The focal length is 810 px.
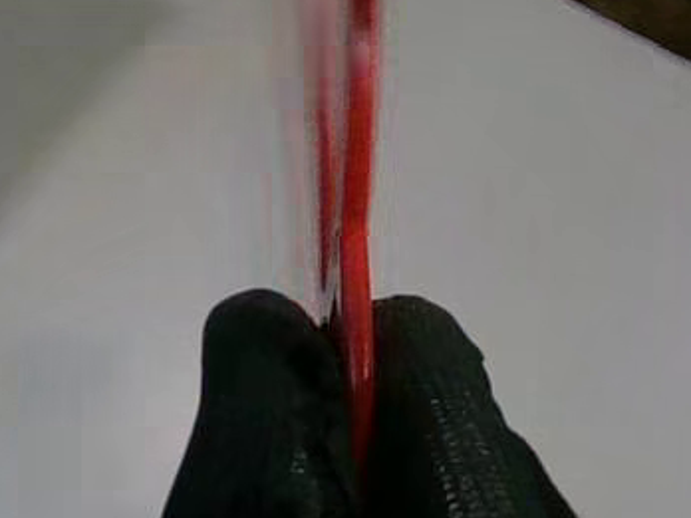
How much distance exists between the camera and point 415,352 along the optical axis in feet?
0.25

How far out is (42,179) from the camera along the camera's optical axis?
31.2 cm

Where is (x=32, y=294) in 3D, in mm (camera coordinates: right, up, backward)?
(-105, -12, -264)

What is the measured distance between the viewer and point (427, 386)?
72mm

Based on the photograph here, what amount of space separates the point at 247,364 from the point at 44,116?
1.016 ft

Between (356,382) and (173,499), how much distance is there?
2.2cm

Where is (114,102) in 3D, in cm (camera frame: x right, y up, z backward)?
(-10.8, 7.3, -37.0)

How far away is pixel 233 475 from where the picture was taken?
6.1 centimetres

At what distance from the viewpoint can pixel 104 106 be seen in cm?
36.5

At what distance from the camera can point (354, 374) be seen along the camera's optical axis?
0.252 ft

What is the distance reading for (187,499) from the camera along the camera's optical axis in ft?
0.20

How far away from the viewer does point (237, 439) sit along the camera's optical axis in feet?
0.21

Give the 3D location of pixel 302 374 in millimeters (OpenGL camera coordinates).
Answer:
(-4, -11, -75)

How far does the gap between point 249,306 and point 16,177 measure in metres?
0.26

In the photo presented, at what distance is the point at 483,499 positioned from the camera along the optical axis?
6.4 cm

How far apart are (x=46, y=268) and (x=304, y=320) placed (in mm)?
218
